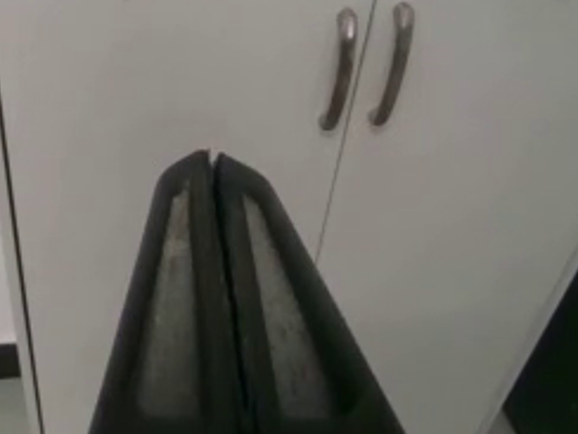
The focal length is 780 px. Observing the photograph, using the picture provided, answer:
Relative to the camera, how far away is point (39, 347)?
2.159 feet

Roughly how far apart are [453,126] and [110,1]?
29.4 cm

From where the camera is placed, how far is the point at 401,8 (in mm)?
543

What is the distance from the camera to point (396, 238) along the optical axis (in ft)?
2.313

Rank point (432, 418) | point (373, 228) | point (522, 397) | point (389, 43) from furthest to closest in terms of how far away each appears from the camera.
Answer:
point (522, 397), point (432, 418), point (373, 228), point (389, 43)

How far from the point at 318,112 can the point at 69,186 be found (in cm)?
19.2

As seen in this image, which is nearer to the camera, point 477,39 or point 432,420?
point 477,39

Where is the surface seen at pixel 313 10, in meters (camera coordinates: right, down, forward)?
(0.015, -0.138, 0.528)

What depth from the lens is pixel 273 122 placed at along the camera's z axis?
57.8 centimetres

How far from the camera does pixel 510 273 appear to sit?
78.7 centimetres

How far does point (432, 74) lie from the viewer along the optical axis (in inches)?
23.32

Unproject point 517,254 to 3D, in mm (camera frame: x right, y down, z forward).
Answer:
(208, 35, 769)

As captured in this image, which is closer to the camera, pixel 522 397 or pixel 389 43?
pixel 389 43

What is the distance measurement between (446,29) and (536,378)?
2.215 feet

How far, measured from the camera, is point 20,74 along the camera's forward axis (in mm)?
484

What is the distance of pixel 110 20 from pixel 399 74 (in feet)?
0.698

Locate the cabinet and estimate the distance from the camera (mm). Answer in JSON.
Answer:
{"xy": [344, 133], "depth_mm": 607}

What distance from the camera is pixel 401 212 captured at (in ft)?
2.247

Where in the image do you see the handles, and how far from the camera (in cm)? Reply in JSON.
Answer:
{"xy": [347, 62], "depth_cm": 55.4}
